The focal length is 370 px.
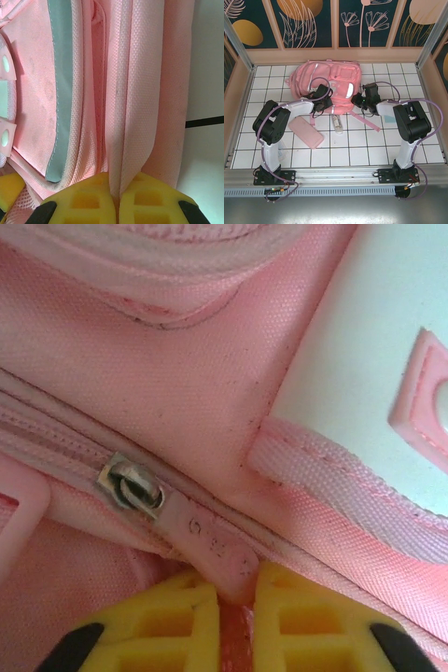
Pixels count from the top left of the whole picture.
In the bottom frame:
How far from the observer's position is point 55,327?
7.2 cm

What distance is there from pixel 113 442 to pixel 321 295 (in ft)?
0.192

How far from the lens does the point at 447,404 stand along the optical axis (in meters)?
0.086

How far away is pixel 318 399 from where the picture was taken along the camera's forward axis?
80 millimetres

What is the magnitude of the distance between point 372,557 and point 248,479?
38 millimetres

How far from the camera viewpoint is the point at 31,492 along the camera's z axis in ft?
0.243

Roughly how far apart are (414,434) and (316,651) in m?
0.052

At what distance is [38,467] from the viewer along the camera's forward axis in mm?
75

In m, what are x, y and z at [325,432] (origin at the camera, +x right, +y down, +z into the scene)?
(0.022, -0.003, 0.079)

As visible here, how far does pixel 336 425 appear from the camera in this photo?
0.079 metres

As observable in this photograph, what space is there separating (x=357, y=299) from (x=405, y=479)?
0.042 meters

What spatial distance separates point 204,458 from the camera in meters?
0.082

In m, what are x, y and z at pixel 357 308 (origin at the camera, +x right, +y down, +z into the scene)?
(0.030, -0.032, 0.083)

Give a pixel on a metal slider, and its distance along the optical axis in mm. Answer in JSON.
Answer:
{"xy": [130, 486], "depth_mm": 76}

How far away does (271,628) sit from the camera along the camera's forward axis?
6.2cm
